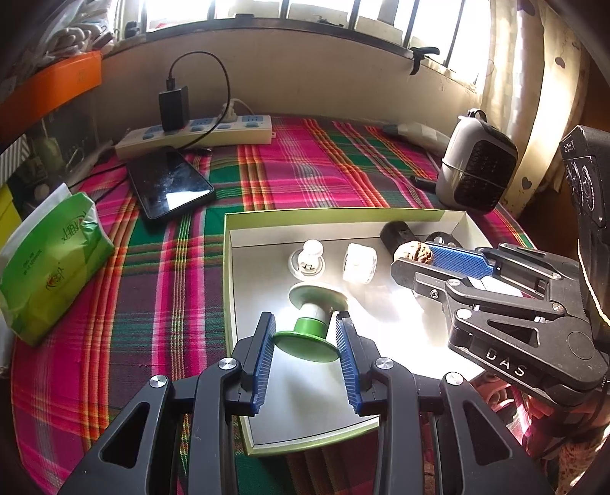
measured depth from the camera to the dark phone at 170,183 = 0.215 m
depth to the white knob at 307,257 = 0.155 m
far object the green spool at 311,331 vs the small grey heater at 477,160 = The small grey heater
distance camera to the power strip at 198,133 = 0.276 m
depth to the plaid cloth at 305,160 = 0.294 m
